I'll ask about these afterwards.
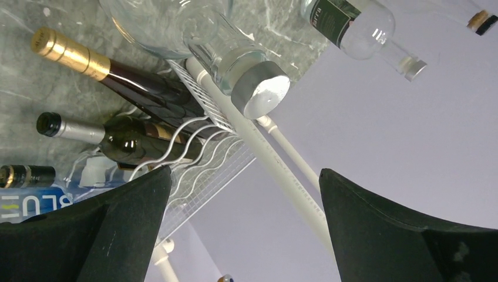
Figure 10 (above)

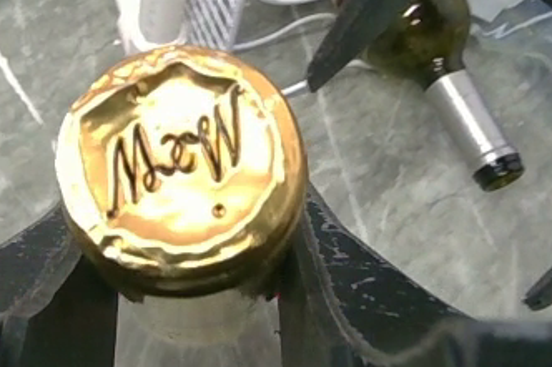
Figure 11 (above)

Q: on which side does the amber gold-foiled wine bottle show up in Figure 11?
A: right
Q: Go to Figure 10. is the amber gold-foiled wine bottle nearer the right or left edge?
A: left
